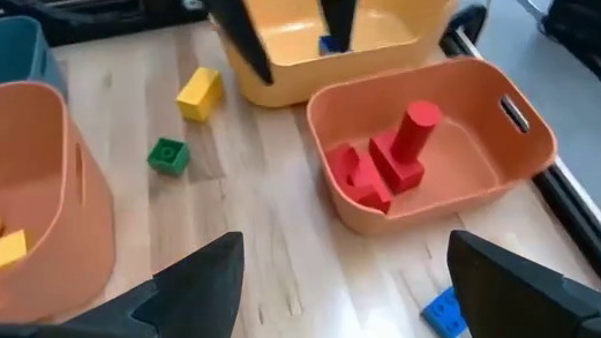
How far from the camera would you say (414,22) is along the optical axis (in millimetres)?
504

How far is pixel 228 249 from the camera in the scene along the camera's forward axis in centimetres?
9.1

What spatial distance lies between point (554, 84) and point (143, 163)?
6.079 ft

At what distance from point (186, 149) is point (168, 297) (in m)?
0.359

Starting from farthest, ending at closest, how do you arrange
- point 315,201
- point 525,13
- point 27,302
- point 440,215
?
point 525,13, point 315,201, point 440,215, point 27,302

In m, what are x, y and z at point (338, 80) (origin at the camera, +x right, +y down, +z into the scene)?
(0.044, -0.102, 0.434)

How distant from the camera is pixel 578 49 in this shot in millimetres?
1782

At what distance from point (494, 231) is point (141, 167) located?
1.244 ft

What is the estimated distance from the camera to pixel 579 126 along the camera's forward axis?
4.992 feet

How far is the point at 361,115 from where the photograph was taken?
0.405 metres

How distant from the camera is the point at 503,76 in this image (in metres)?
0.372

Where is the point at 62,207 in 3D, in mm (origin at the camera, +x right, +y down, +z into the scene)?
(-163, 26, 257)

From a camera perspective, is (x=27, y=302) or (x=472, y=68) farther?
(x=472, y=68)

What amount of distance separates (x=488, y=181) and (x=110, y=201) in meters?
0.393

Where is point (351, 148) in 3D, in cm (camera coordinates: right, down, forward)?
(4.9, -2.0, 35.9)

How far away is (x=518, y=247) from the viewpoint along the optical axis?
35.0 cm

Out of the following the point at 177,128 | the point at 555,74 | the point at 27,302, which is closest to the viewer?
the point at 27,302

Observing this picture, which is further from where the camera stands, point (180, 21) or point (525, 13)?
point (525, 13)

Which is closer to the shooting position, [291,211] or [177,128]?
[291,211]

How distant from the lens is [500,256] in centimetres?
8.4

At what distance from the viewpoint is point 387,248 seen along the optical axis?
0.355 m

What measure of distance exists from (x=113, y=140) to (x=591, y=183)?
160.2 cm
